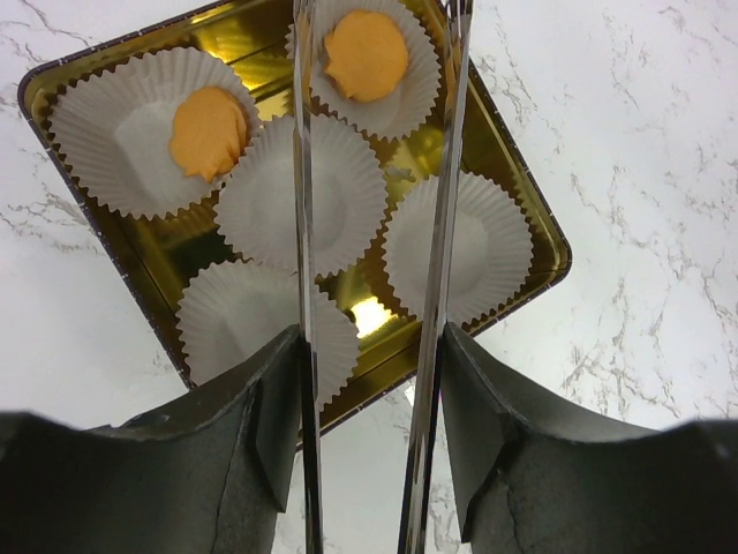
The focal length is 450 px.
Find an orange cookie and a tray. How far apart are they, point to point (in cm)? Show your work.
Orange cookie: pixel (364, 46), depth ≈ 21.0 cm
Tray: pixel (157, 254), depth ≈ 19.1 cm
Offset in the image plane ≈ 13.1 cm
Depth offset = 21.0 − 19.1 = 1.9 cm
Straight-line distance = √(offset in the image plane² + depth offset²) = √(13.1² + 1.9²) = 13.2 cm
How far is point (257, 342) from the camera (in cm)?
20.0
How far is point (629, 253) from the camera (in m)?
0.275
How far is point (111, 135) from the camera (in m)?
0.199
